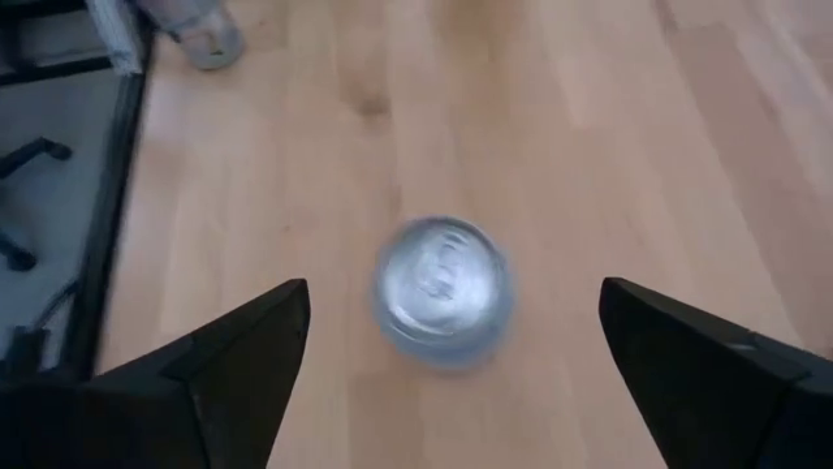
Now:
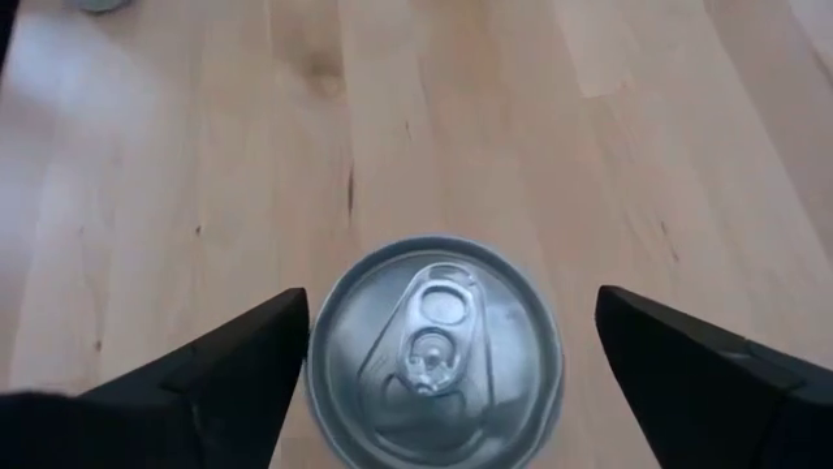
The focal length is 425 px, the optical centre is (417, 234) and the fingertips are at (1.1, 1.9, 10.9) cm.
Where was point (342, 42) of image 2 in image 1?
[390, 88]
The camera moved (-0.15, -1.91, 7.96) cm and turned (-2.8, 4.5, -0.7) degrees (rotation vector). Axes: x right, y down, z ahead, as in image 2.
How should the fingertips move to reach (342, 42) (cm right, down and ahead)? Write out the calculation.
Match in image 1: (390, 88)
Lens distortion: small, but the shift is too small to rely on once the turn is undone
Depth ≈ 27.2 cm
Right of the camera = (x − centre x) × depth / focal length = (342 − 417) × 27.2 / 425 = -4.8 cm
Down from the camera = (y − centre y) × depth / focal length = (42 − 234) × 27.2 / 425 = -12.3 cm
From the fingertips = (right, down, depth) − fingertips = (-4.8, -12.3, 27.2) − (1.1, 1.9, 10.9) = (-5.9, -14.2, 16.3) cm
Between the fingers? no
